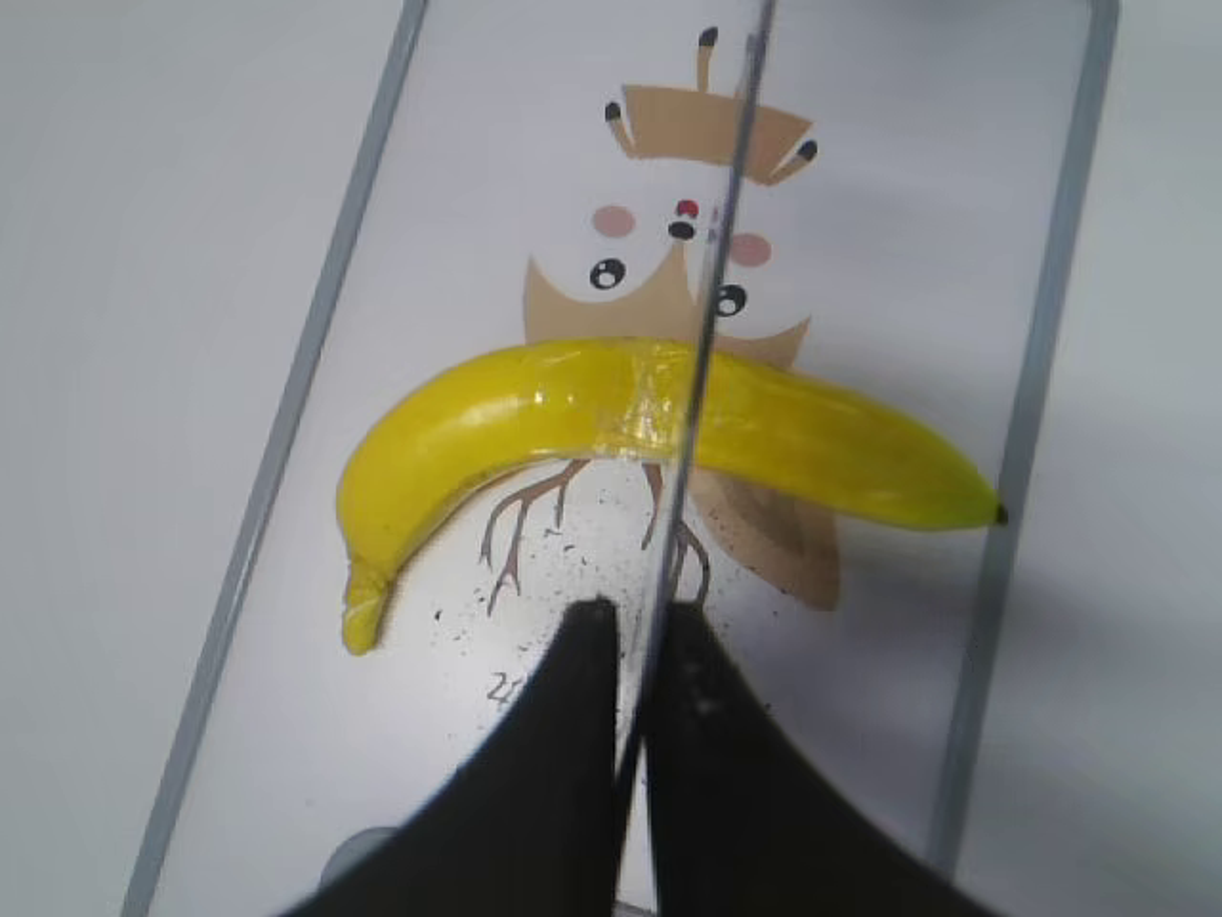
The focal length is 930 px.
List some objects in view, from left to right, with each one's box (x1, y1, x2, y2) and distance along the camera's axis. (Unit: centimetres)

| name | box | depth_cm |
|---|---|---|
| white cartoon tray | [124, 0, 1117, 917] | 28.2 |
| yellow banana | [338, 338, 1004, 655] | 25.3 |

